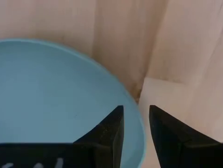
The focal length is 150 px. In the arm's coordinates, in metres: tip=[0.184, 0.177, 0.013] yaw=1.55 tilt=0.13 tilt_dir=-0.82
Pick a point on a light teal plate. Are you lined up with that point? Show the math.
Light teal plate: pixel (46, 102)
Where the gripper would land: (139, 93)
Gap right in the image ≈ -0.083 m
Gap up in the image ≈ -0.009 m
Image right, in the arm's axes = (cos(yaw), sin(yaw)) = (cos(1.55), sin(1.55)) = (0.021, 1.000)
Image up, in the arm's axes = (-sin(yaw), cos(yaw)) = (-1.000, 0.021)
Move = gap right * image right + gap up * image up = -0.083 * (0.021, 1.000) + (-0.009) * (-1.000, 0.021) = (0.007, -0.083) m
Target = tip + move = (0.184, 0.177) + (0.007, -0.083) = (0.191, 0.094) m
Distance to move = sqrt(0.007^2 + (-0.083)^2) = 0.083 m
Lined up (within 0.02 m)? 0.083 >= 0.02, so no
